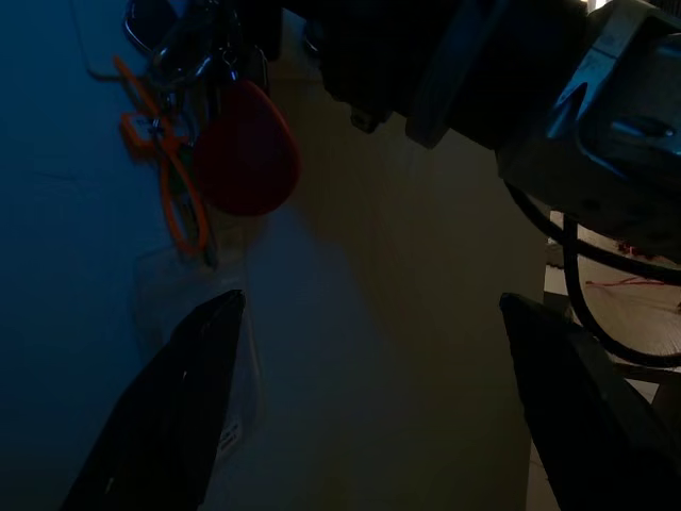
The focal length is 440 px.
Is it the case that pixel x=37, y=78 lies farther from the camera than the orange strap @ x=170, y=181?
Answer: No.
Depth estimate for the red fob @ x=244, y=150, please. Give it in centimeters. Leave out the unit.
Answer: 15.1
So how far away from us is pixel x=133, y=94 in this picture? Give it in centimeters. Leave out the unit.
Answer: 14.4
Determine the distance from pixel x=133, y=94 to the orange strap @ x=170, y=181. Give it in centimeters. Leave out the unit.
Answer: 3.1
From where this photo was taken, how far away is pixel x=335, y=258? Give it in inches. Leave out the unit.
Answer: 8.9
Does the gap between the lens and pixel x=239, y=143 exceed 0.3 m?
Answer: No.
